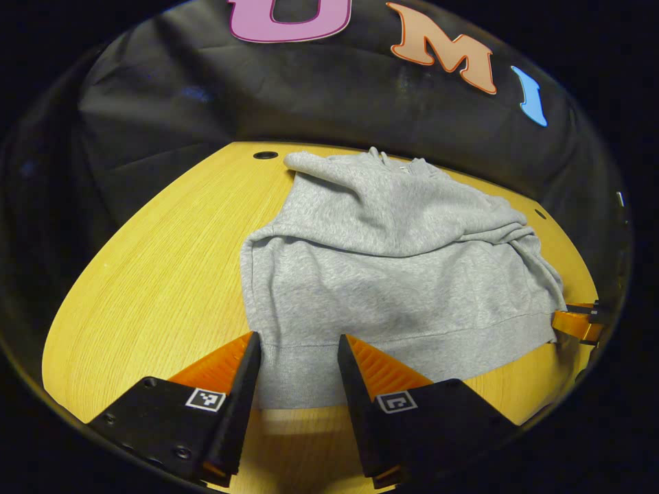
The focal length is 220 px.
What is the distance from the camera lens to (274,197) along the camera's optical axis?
11.23 inches

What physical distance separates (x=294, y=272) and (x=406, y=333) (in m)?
0.11

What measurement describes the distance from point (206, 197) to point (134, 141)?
392mm

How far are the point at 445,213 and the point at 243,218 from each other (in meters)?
0.25

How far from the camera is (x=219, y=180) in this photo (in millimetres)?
314

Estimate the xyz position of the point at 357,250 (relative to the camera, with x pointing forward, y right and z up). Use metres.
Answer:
(0.209, 0.027, -0.004)

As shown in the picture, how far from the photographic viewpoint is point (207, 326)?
0.456ft

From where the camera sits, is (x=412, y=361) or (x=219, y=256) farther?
(x=219, y=256)

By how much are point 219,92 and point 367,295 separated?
1.837ft

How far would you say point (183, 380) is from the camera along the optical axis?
2.61 inches

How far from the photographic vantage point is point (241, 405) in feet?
0.21

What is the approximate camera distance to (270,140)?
484mm

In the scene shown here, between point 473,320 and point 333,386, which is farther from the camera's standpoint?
point 473,320

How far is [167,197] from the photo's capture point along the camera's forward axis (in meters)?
0.26

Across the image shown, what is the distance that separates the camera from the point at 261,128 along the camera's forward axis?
450 mm

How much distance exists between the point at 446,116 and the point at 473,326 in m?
0.55

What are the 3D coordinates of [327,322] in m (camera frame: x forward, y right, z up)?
(0.148, -0.001, -0.061)

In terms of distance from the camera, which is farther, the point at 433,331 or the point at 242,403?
the point at 433,331

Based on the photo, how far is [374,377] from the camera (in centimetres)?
8.8

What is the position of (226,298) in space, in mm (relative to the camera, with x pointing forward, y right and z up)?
(161, -84, -48)

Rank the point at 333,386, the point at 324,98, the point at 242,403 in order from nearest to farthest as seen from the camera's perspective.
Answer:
the point at 242,403, the point at 333,386, the point at 324,98

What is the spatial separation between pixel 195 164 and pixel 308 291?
54.0 cm

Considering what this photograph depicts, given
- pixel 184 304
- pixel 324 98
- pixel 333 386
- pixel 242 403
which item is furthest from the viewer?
pixel 324 98
